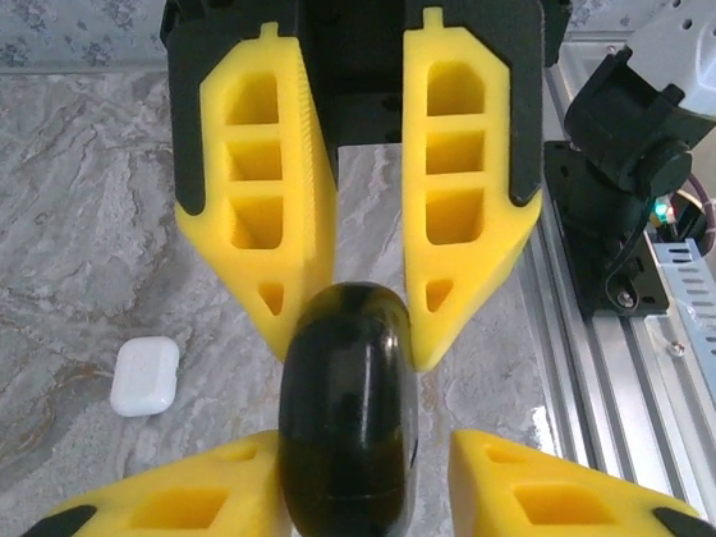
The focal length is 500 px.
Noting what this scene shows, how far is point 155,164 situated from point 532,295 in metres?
0.39

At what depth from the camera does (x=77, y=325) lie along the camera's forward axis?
0.41 m

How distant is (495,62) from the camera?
9.2 cm

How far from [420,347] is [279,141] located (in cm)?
4.7

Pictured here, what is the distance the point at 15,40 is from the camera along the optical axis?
2.206ft

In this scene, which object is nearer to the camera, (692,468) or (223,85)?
(223,85)

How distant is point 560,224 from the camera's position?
44.9 centimetres

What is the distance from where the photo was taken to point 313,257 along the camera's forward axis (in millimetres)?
96

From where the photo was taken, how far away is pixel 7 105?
58.0 cm

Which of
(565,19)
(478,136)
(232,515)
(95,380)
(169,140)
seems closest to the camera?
(232,515)

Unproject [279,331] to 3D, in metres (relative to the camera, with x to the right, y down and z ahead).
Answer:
(-0.015, 0.012, 0.095)

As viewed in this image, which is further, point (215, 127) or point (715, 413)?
point (715, 413)

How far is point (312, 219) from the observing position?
0.317ft

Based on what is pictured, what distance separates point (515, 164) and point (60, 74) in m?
0.69

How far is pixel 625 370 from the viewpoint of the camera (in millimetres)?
375

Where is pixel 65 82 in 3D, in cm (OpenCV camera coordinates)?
(-35.0, -22.3, 60.2)

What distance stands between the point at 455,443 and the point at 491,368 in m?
0.31

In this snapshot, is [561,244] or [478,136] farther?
[561,244]

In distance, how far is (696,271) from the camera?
423 mm

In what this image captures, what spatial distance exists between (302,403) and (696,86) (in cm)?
34.0

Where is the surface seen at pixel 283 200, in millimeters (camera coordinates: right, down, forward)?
(-14, -13, 95)

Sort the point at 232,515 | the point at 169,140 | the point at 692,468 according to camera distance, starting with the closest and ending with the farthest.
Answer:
the point at 232,515 < the point at 692,468 < the point at 169,140

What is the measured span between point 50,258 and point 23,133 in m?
0.20
